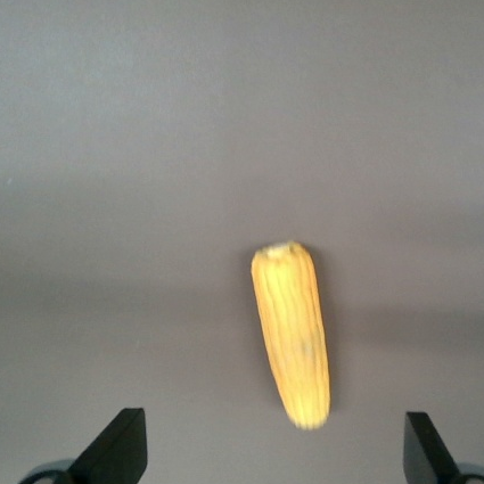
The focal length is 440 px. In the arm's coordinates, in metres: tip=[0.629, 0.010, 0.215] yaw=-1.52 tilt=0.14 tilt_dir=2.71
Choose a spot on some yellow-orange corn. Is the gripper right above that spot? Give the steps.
Yellow-orange corn: pixel (284, 271)
Spot straight below the gripper: (306, 286)
Gap right in the picture ~ -0.016 m
Gap up in the picture ~ 0.013 m
Picture right, in the arm's axes = (cos(yaw), sin(yaw)) = (cos(-1.52), sin(-1.52)) = (0.051, -0.999)
Picture up, in the arm's axes = (-sin(yaw), cos(yaw)) = (0.999, 0.051)
Move = gap right * picture right + gap up * picture up = -0.016 * (0.051, -0.999) + 0.013 * (0.999, 0.051) = (0.012, 0.017) m
New position = tip + move = (0.629, 0.010) + (0.012, 0.017) = (0.641, 0.027) m
Distance to move = sqrt(0.012**2 + 0.017**2) = 0.021 m
Lined up (within 0.02 m)? 0.021 >= 0.02, so no
